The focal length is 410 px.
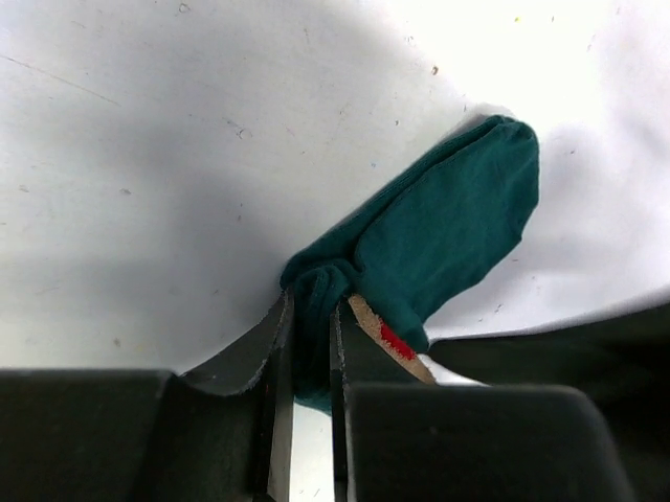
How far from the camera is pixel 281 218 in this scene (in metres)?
0.142

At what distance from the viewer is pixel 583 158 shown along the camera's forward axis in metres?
0.235

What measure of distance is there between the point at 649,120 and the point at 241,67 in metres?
0.270

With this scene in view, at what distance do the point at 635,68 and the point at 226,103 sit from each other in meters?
0.227

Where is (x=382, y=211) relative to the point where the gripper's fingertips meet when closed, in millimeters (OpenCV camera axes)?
(25, -34, 14)

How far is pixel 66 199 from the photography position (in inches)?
4.09

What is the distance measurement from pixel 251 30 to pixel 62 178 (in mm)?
62

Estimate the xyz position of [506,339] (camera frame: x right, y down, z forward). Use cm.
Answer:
(7.1, 3.5, 16.8)

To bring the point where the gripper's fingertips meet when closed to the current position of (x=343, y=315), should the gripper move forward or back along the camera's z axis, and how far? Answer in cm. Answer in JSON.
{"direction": "back", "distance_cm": 3.0}

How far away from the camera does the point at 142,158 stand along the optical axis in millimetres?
109

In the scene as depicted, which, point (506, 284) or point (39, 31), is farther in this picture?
point (506, 284)

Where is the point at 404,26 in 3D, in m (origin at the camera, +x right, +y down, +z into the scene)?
(0.023, -0.074, 0.133)

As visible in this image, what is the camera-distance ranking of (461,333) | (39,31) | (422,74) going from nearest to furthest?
(39,31)
(422,74)
(461,333)

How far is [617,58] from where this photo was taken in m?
0.205

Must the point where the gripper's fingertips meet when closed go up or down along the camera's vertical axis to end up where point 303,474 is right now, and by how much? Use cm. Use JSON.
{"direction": "down", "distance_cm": 10.8}

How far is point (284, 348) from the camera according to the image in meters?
0.096

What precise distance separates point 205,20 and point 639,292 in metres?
0.490

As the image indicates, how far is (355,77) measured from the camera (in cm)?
13.2

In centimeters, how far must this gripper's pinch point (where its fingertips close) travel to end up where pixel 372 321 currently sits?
2.3

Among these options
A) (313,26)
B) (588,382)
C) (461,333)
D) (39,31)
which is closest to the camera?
(39,31)

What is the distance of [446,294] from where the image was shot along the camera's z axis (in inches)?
8.06

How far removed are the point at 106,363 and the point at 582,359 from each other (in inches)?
6.91

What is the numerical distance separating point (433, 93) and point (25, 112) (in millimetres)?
126

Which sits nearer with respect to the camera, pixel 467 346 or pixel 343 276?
pixel 343 276

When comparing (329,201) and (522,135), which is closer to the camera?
(329,201)

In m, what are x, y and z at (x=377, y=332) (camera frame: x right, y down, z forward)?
(0.017, 0.030, 0.155)

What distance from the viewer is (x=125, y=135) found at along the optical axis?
104 millimetres
